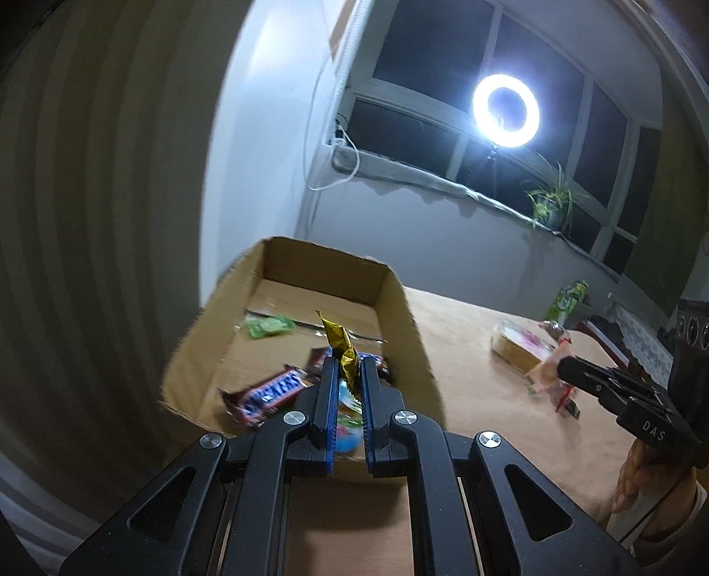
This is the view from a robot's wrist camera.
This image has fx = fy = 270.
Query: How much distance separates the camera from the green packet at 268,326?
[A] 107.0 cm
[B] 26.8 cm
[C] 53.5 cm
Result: [B] 26.8 cm
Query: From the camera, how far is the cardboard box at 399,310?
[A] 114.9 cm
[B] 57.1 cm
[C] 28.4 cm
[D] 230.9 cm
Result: [C] 28.4 cm
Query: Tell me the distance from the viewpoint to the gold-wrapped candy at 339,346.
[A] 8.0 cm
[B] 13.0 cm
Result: [B] 13.0 cm
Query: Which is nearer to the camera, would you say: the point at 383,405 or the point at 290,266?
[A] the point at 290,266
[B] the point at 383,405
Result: [B] the point at 383,405
